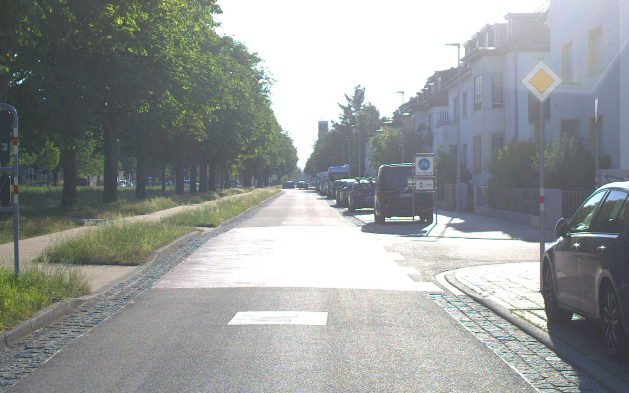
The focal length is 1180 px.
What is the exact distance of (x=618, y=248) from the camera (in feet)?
31.8

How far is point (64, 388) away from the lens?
824cm

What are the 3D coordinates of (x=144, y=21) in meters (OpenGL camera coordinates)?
(-5.31, 5.44, -36.81)

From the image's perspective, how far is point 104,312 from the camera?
520 inches

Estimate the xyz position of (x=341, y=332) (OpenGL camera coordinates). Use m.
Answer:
(0.25, -1.28, -11.13)

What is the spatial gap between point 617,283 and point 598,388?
56.1 inches

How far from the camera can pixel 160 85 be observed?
4145 centimetres

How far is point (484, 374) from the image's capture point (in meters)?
9.09

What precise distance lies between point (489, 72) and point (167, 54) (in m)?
20.8

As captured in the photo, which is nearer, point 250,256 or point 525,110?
point 250,256

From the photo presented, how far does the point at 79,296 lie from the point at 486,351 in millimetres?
5736

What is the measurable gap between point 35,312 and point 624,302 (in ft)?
19.2

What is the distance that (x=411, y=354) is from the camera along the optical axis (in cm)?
996

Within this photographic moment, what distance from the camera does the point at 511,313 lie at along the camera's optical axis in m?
13.2

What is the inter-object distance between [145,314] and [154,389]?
4754 millimetres

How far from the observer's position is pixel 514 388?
8.38 metres

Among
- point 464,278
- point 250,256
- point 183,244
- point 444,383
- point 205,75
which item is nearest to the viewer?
point 444,383

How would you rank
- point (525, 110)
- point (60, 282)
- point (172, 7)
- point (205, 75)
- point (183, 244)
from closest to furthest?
point (60, 282) → point (183, 244) → point (172, 7) → point (205, 75) → point (525, 110)

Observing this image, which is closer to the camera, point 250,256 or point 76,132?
point 250,256

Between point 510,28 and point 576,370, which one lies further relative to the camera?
point 510,28

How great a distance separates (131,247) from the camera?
21.2 m

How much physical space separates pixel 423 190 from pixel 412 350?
89.8 ft

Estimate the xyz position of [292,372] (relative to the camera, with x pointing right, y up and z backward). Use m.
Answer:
(-0.16, -1.31, -8.85)
